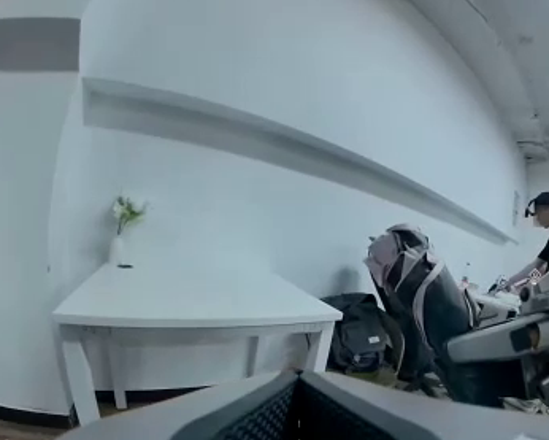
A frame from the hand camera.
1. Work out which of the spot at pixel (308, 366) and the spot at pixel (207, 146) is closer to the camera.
the spot at pixel (308, 366)
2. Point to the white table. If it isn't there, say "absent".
(192, 310)
